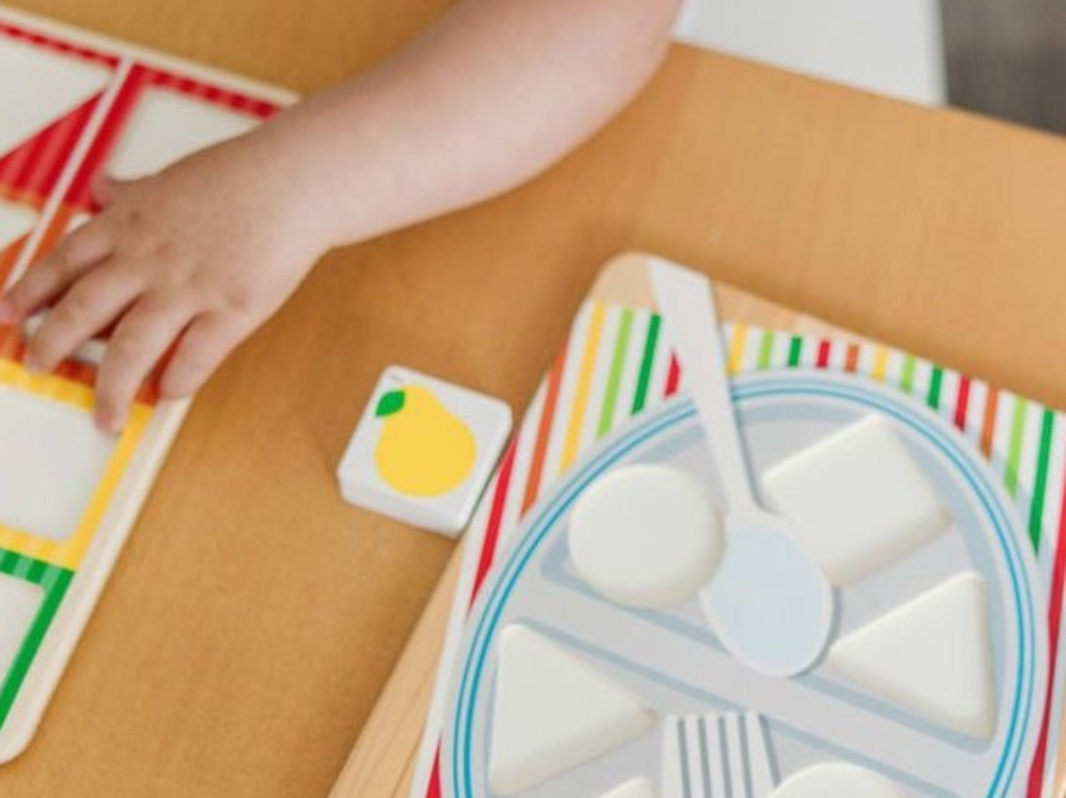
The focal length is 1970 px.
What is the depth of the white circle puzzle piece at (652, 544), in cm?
65.8
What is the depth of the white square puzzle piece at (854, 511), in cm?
65.9
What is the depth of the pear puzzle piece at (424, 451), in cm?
67.7
